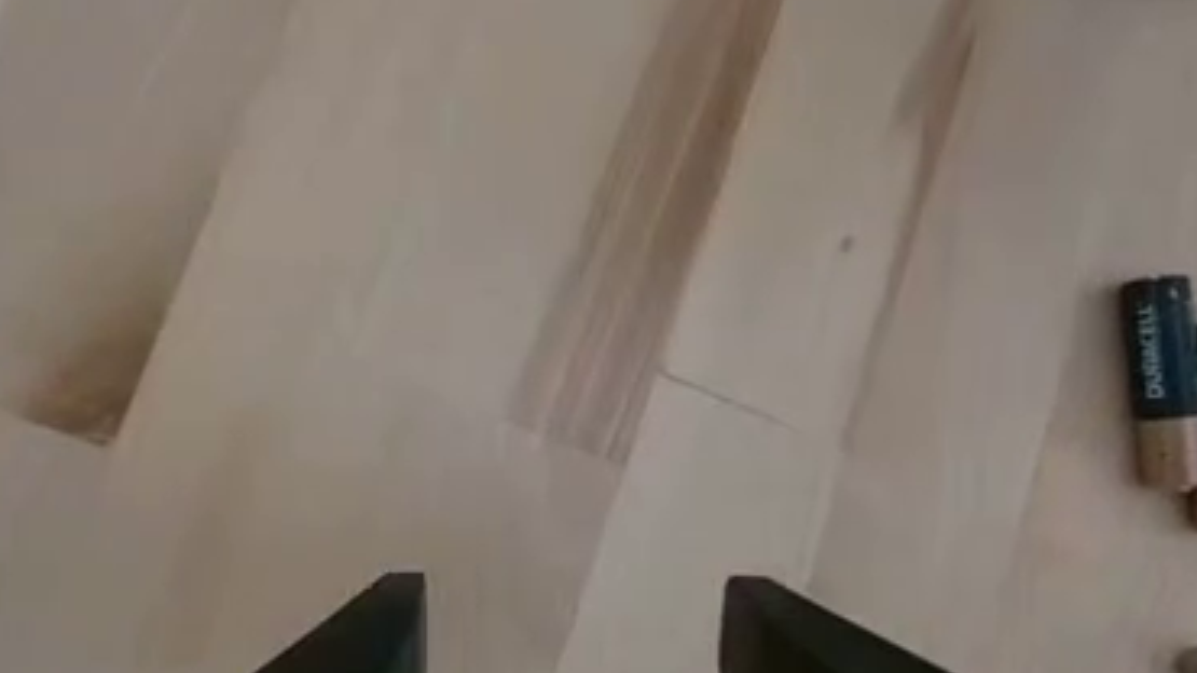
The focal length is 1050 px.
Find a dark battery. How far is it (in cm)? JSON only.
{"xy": [1169, 415], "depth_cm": 23.6}
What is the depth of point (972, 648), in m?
0.232
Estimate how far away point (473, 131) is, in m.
0.210
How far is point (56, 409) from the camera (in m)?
0.188
